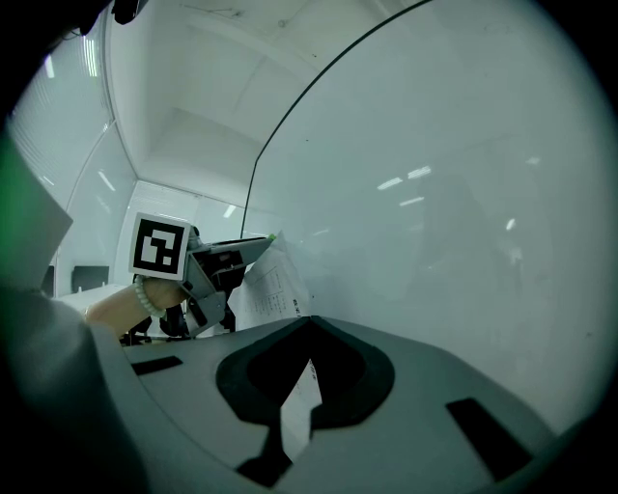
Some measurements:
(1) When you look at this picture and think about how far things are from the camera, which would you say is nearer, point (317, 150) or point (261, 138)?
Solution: Point (317, 150).
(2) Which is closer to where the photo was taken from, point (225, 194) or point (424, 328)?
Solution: Point (424, 328).
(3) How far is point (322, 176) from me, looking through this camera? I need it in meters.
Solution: Around 0.17 m.
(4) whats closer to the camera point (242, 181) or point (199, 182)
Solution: Point (199, 182).
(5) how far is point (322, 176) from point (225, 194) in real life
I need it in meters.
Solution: Around 2.72 m.
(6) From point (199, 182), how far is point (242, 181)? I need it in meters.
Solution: Around 0.78 m.
